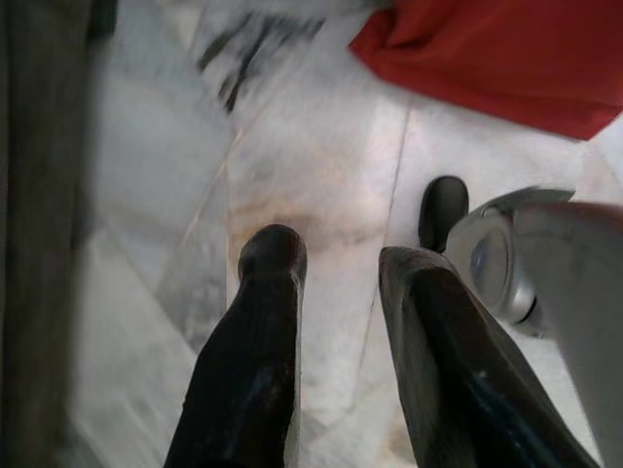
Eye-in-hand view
In three-dimensional space, how far apart are the red pillow at (496, 50) and the surface at (98, 443)? Answer in a sentence.
Going straight from the red pillow at (496, 50) to the surface at (98, 443) covers 94.5 centimeters.
Work out whether the red pillow at (496, 50) or the surface at (325, 92) is the more distant one. Answer in a sentence.
Comparing the red pillow at (496, 50) with the surface at (325, 92), the object at greater depth is the surface at (325, 92).
Estimate the distance that separates the surface at (331, 238) and the surface at (134, 289). Answer in a sentence.
The Euclidean distance from the surface at (331, 238) to the surface at (134, 289) measures 35.5 centimeters.
how far apart the surface at (485, 35) and the surface at (325, 92)
Answer in a sentence.
Between the surface at (485, 35) and the surface at (325, 92), the distance is 25.6 centimeters.
Could you estimate how far the surface at (331, 238) is from the camera? Answer in a sentence.
The surface at (331, 238) appears at a camera distance of 63.2 centimeters.
What distance is the surface at (409, 299) from the camera at? Answer in a sentence.
Along the camera's viewing axis, the surface at (409, 299) is 7.3 centimeters out.
From the camera, how far is the surface at (485, 35)? Answer in a sentence.
In this image, the depth of the surface at (485, 35) is roughly 39.4 centimeters.
Relative to the camera, is the surface at (226, 278) farther off than the surface at (98, 443)? (Y/N)
N
